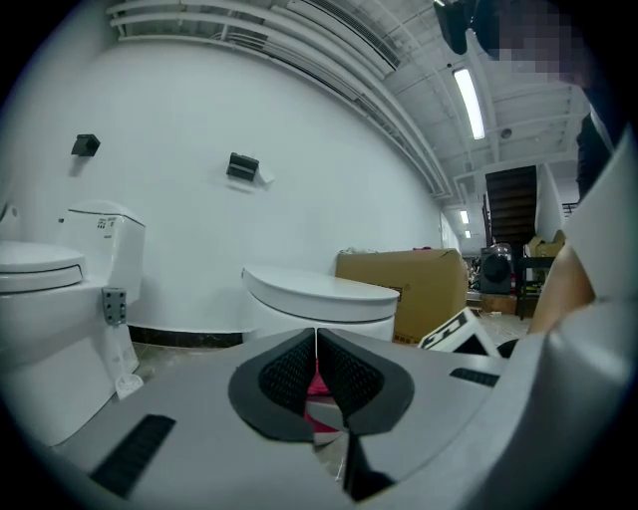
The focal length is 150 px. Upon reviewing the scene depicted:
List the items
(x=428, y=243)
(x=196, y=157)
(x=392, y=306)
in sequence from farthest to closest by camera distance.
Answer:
1. (x=428, y=243)
2. (x=196, y=157)
3. (x=392, y=306)

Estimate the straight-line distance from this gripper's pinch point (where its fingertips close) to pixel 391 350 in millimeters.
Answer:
54

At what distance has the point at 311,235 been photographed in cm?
104.9

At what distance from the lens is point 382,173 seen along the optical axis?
5.329 feet

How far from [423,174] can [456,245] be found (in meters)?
3.704

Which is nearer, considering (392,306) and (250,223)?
(392,306)

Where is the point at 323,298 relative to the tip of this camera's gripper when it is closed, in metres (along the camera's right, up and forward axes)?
(0.003, -0.012, 0.109)

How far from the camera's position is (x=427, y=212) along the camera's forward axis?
2.524 m

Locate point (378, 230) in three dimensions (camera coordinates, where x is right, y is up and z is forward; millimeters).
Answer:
(652, 254, 1497)

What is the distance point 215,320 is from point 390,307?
860mm

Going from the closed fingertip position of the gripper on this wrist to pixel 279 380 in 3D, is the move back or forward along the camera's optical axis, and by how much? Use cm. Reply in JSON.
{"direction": "back", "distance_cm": 4.7}

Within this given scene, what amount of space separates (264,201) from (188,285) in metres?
0.640

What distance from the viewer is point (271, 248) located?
35.13 inches

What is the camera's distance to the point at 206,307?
26.78 inches

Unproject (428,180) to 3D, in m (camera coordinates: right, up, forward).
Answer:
(2.248, 1.487, 2.429)

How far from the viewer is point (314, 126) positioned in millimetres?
1093

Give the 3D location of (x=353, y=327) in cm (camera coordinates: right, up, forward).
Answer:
(5.8, -11.2, 21.5)

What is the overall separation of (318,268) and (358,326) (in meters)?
0.855

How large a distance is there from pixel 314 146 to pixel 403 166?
1797 mm

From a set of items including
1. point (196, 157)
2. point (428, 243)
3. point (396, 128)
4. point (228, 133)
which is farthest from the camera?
point (428, 243)

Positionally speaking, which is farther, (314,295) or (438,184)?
(438,184)

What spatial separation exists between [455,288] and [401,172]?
2131mm

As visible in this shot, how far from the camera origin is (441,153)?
6.661 ft

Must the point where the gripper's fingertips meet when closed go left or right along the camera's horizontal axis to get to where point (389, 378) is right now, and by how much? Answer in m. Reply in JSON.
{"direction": "right", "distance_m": 0.021}

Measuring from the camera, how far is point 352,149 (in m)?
1.341

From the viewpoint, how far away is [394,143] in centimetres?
185.0

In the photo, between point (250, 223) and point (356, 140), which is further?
point (356, 140)
